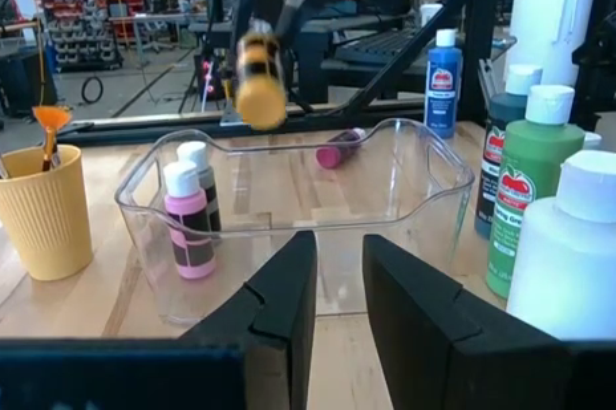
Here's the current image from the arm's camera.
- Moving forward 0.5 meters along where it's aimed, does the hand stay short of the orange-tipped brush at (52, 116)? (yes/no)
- no
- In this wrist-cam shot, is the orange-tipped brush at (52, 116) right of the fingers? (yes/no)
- no
